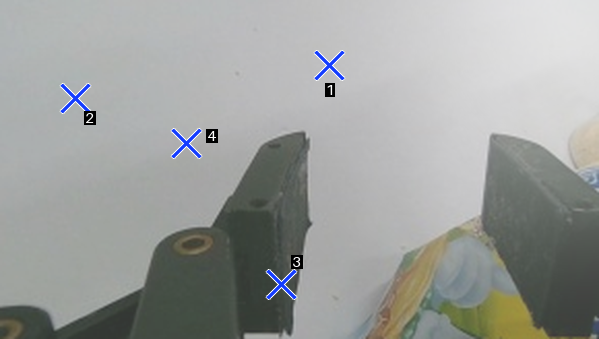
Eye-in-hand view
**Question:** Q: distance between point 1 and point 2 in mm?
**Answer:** 145

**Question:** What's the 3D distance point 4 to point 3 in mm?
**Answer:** 162

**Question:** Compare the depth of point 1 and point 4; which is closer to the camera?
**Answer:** point 4

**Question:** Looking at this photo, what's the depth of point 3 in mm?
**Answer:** 83

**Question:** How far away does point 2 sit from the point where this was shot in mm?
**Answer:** 227

